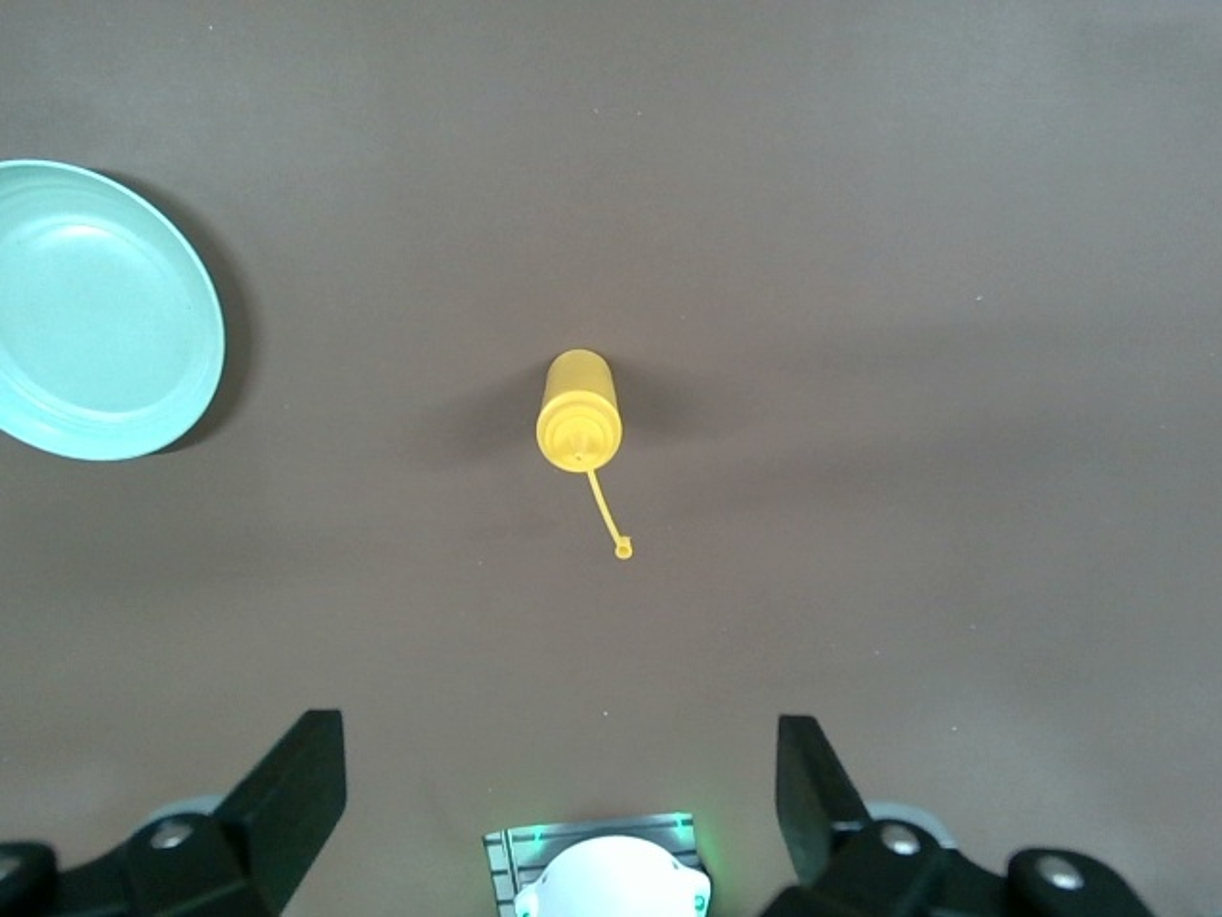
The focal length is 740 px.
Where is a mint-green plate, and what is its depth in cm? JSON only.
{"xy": [111, 333], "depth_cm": 51.3}
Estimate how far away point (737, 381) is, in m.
0.549
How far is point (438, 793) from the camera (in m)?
0.670
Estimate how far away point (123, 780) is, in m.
0.648
